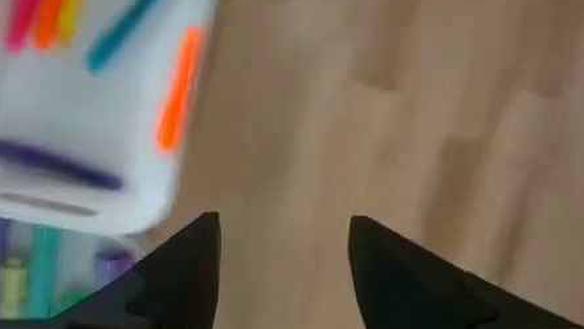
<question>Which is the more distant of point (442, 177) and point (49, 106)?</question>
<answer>point (442, 177)</answer>
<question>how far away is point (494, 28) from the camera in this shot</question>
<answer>0.314 m</answer>
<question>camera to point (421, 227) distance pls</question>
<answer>0.320 m</answer>
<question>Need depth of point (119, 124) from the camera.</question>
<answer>0.276 m</answer>
